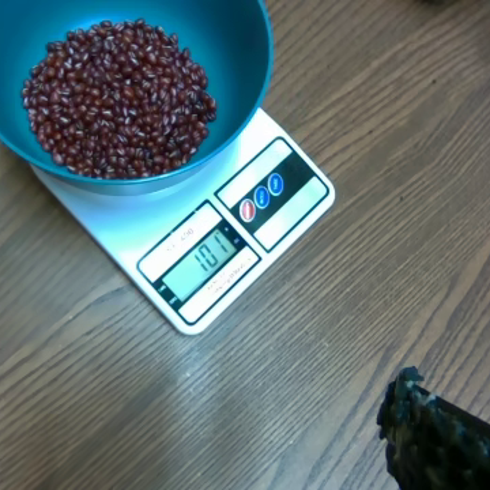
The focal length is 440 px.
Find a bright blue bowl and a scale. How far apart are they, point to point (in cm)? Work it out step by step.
Bright blue bowl: at (222, 27), depth ≈ 28.3 cm
Scale: at (198, 236), depth ≈ 29.7 cm
Difference across the image ≈ 13.4 cm
Depth difference = 29.7 - 28.3 = 1.4 cm
Straight-line distance = sqrt(difference across the image^2 + depth difference^2) = sqrt(13.4^2 + 1.4^2) = 13.5 cm
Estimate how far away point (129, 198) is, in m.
0.295
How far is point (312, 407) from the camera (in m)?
0.295
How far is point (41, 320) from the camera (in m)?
0.297
